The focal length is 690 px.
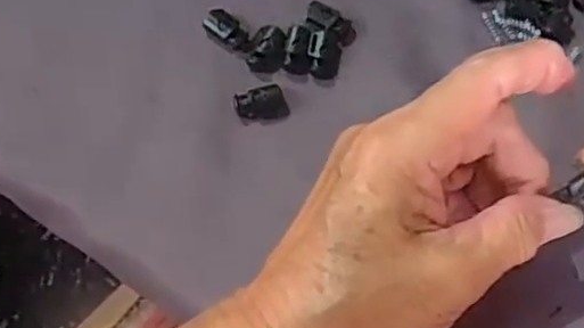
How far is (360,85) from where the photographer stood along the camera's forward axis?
30.4 centimetres

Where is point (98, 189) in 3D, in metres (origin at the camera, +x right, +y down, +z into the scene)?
(-0.082, 0.011, 0.292)

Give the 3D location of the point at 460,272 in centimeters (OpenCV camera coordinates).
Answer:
(5.3, 3.4, 21.7)

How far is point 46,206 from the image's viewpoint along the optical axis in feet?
0.964

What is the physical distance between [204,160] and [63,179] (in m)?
0.061

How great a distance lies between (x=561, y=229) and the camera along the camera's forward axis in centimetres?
24.2

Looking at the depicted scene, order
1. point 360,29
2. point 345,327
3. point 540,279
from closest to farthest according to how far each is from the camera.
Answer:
point 345,327
point 540,279
point 360,29

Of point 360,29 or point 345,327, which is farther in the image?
point 360,29

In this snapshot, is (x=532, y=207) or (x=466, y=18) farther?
(x=466, y=18)

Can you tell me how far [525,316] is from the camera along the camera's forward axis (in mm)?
272

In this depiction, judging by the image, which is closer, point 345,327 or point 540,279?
point 345,327

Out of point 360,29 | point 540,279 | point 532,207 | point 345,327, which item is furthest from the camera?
point 360,29

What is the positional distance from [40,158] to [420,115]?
0.169 meters

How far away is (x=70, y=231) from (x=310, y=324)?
0.419 ft

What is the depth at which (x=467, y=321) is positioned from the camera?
26.8cm

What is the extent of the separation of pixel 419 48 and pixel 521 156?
3.43 inches

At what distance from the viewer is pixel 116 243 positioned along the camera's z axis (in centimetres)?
28.5

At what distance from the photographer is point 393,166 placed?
0.216 metres

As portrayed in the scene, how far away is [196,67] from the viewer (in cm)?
30.3

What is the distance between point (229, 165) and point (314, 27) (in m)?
0.073

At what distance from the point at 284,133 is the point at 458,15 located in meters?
0.100

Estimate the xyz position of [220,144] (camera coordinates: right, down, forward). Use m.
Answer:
(-0.031, -0.009, 0.294)

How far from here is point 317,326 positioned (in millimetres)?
212
